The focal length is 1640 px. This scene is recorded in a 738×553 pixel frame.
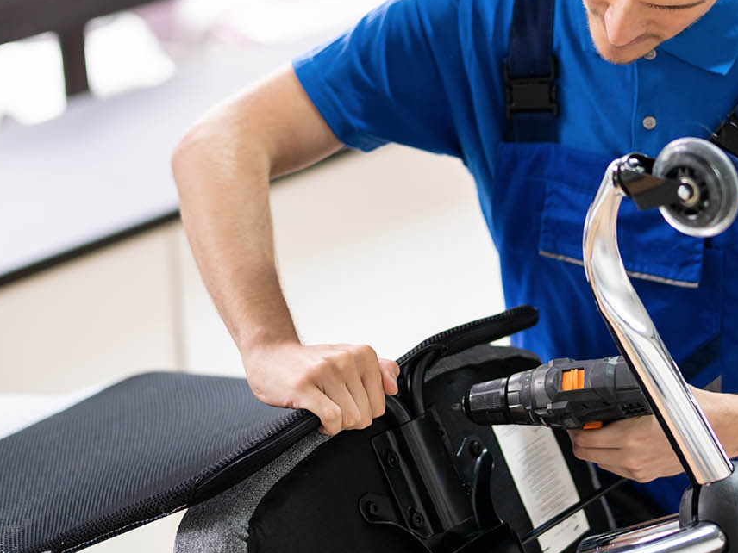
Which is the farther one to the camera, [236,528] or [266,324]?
[266,324]

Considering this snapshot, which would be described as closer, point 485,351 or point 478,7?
point 485,351

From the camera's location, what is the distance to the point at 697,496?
3.14 ft

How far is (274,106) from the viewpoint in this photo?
159 cm

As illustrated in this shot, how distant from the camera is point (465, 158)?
161 cm

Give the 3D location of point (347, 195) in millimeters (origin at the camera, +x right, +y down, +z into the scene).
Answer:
(-40, -152, 3096)

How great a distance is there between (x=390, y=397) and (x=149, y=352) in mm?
1659

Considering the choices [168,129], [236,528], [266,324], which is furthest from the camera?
[168,129]

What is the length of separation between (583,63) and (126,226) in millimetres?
1340

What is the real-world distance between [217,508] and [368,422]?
123 millimetres

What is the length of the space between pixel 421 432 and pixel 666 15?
1.24 feet

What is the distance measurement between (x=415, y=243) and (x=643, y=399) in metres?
2.20

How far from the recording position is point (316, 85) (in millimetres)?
1587

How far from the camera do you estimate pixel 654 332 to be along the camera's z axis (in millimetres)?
966

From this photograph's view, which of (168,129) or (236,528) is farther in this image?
(168,129)

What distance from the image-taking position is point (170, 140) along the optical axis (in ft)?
10.0

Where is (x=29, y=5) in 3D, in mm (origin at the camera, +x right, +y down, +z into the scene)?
(-658, -527, 3210)

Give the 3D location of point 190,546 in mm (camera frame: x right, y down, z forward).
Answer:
(-121, 185, 1123)

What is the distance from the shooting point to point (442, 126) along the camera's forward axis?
162 centimetres

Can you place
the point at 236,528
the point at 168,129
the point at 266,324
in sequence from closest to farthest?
the point at 236,528 < the point at 266,324 < the point at 168,129

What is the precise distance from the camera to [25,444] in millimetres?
1444

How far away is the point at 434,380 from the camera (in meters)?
1.24

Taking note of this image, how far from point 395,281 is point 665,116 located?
1787mm
